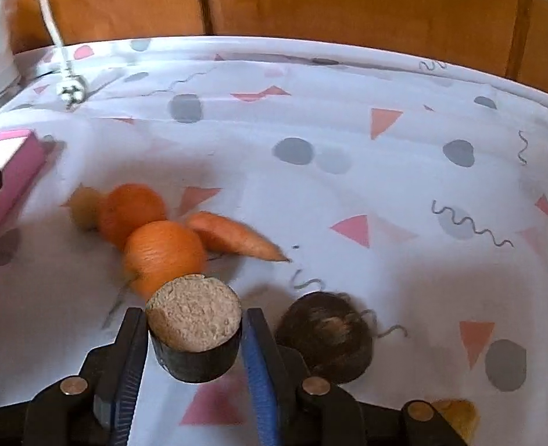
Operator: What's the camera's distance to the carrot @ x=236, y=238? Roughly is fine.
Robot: 19 cm.
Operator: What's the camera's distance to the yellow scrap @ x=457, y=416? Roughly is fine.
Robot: 12 cm.
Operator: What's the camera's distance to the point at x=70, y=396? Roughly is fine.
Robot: 7 cm.
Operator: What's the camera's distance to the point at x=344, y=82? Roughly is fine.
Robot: 34 cm.
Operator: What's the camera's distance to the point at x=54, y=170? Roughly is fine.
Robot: 24 cm.
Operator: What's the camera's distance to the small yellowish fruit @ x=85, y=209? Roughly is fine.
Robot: 19 cm.
